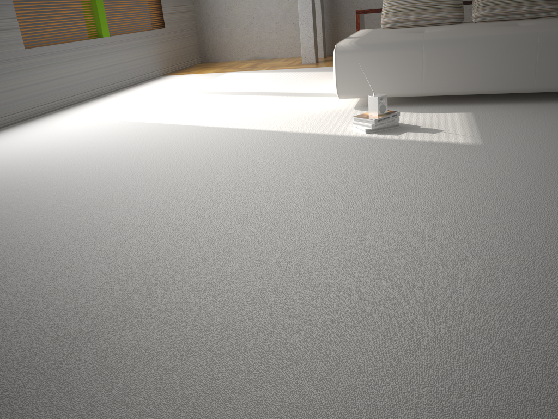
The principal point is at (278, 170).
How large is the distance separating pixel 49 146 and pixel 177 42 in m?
4.38

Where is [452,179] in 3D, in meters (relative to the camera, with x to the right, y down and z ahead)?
(0.83, 0.04, 2.31)

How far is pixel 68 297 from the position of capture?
1.62 m

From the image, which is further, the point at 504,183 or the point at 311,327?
the point at 504,183

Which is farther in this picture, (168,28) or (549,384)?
(168,28)

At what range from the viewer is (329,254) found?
1.74 meters

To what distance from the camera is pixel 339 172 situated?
2.54 metres

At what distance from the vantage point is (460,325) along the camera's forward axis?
1.31 meters

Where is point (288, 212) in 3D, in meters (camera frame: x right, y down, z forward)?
(0.04, 0.18, 2.12)

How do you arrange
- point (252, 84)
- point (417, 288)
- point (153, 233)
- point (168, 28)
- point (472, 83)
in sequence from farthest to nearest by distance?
point (168, 28), point (252, 84), point (472, 83), point (153, 233), point (417, 288)

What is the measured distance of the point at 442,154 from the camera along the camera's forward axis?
2.66 metres

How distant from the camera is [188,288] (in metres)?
1.61

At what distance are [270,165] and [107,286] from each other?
1.30 m

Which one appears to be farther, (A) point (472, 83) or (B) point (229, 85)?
(B) point (229, 85)

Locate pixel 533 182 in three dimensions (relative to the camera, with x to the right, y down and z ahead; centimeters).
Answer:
(115, 5, 218)

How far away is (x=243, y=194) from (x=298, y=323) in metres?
1.06

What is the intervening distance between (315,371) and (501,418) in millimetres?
421

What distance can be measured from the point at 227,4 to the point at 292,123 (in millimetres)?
5016

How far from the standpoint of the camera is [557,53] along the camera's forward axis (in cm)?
337

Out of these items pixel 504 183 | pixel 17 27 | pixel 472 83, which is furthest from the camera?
pixel 17 27

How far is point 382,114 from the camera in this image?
3233 millimetres

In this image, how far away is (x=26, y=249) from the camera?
201 cm

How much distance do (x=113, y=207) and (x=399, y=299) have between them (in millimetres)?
1506
